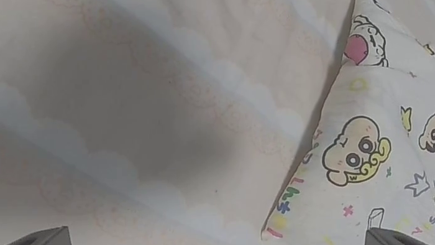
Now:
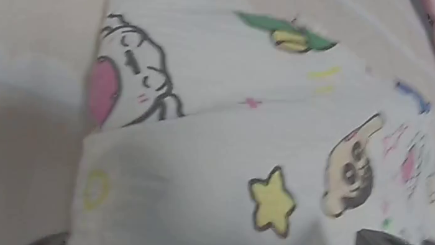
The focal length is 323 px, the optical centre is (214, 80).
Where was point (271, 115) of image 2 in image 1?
[415, 84]
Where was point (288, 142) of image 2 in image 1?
[417, 98]
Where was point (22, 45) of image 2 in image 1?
[320, 14]
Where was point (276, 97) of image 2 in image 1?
[419, 78]
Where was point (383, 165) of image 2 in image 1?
out of view
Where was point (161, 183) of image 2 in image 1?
[384, 90]
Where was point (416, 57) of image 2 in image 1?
out of view
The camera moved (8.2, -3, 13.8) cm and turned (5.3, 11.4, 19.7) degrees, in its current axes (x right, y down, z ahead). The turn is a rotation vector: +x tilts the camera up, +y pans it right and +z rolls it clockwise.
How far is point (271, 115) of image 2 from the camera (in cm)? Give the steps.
Match in image 1: (415, 84)
Lens distortion: too large to triangulate
Depth by eye ≈ 10.4 cm
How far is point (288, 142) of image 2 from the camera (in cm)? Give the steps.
Match in image 1: (417, 98)
Lens distortion: too large to triangulate
Depth by eye ≈ 10.6 cm
